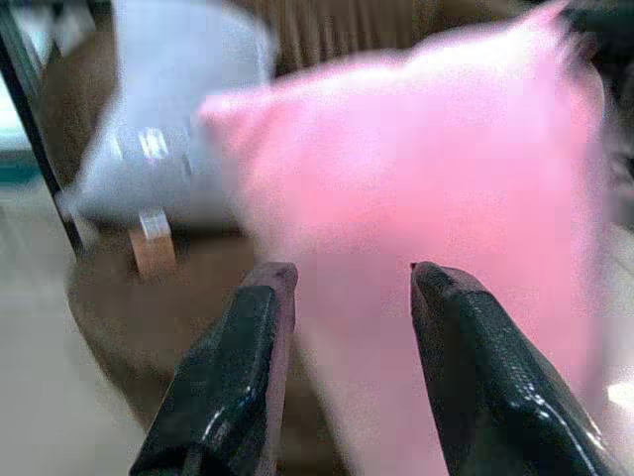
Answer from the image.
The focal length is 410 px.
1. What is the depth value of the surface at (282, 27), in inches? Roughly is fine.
30 inches
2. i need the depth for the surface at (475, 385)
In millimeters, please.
63 millimeters
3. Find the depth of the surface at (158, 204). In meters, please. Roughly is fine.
0.46 meters
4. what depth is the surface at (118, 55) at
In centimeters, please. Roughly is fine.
57 centimeters
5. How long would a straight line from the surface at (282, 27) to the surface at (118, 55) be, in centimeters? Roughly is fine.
32 centimeters
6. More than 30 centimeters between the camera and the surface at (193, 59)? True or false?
true
